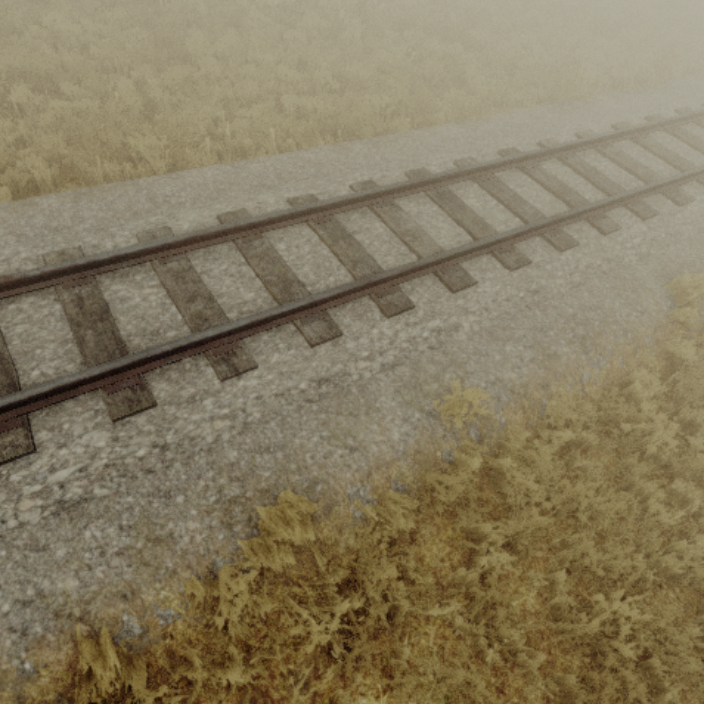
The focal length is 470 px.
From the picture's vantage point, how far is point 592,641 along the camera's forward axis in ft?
14.0

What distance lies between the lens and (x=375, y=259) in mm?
6479

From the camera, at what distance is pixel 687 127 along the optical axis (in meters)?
11.3

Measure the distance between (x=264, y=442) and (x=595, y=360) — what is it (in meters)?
4.49

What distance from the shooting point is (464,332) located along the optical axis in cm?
608

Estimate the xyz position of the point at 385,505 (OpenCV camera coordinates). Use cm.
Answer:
(33, 155, 466)

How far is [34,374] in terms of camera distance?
4.42 meters

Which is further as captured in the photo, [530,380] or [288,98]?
[288,98]

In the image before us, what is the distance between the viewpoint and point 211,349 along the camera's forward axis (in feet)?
16.2

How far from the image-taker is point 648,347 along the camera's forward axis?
6.96 meters

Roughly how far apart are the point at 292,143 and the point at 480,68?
7146mm

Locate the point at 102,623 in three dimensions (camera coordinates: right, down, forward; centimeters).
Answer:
(-196, 213, 343)

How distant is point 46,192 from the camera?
708 centimetres

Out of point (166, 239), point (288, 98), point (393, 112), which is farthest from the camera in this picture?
point (393, 112)

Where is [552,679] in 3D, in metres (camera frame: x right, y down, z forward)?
(1.82, 3.00, 4.19)

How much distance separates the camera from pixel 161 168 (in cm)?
751

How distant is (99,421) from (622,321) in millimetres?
6746

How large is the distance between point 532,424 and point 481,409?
1.24 metres

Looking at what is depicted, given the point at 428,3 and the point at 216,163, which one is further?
the point at 428,3

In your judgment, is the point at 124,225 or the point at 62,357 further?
the point at 124,225

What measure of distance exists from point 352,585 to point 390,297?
11.0ft

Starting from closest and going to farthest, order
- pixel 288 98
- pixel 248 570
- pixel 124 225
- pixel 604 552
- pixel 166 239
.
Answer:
pixel 248 570
pixel 604 552
pixel 166 239
pixel 124 225
pixel 288 98

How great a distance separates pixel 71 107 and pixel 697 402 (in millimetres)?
10644
